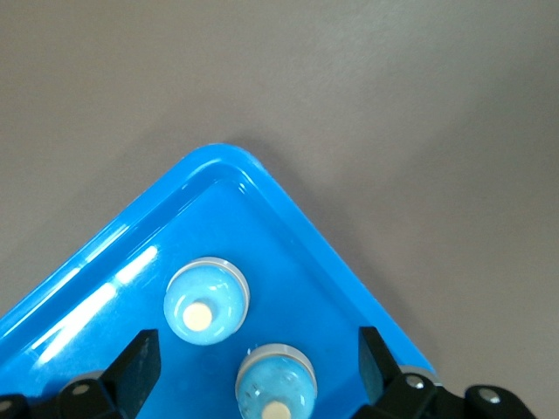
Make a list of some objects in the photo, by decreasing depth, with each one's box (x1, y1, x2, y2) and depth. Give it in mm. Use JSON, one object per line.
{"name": "blue plastic tray", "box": [0, 145, 432, 419], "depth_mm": 264}
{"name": "blue round bottle", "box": [236, 344, 317, 419], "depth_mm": 246}
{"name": "blue round bottle", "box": [163, 257, 250, 345], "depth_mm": 234}

